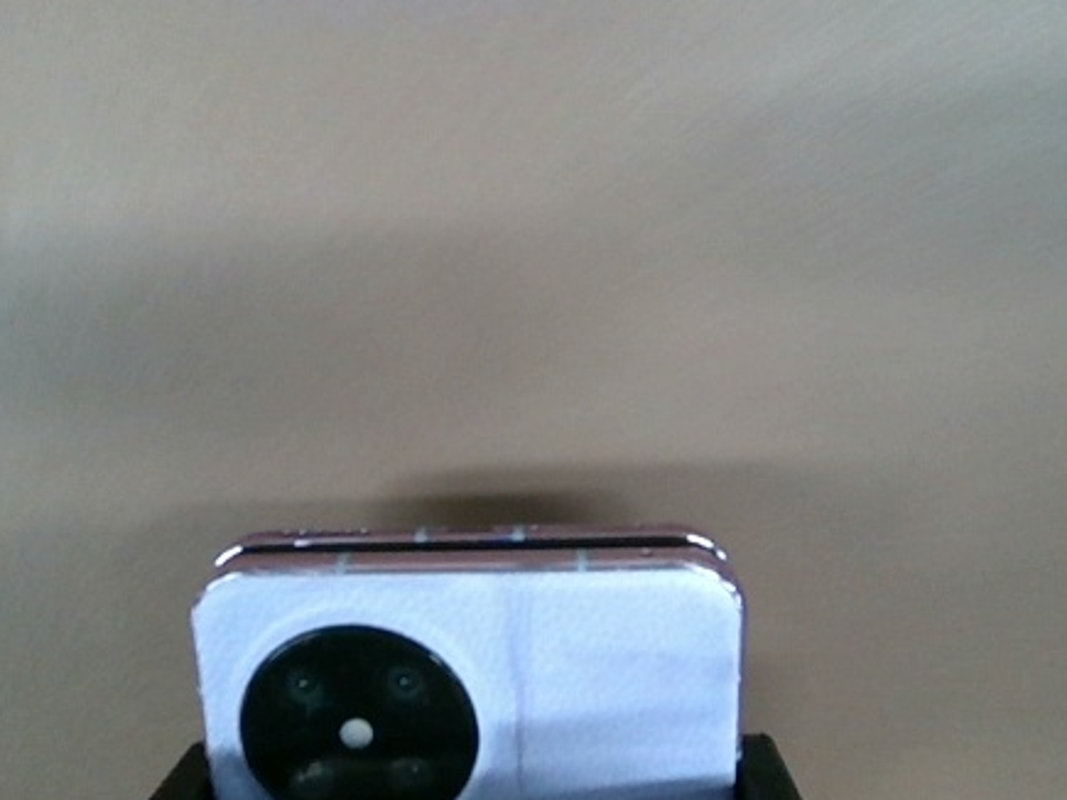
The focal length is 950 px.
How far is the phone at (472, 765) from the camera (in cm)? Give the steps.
Real size ≈ 7.2 cm
Edges: (212, 765), (734, 765)
Size in pixels = 734 - 212 = 522 px
Distance = focal length × real size / size in pixels = 950 × 7.2 / 522 = 13.1 cm
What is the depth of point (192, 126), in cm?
16.1
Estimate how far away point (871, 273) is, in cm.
16.9
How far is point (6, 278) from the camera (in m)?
0.166
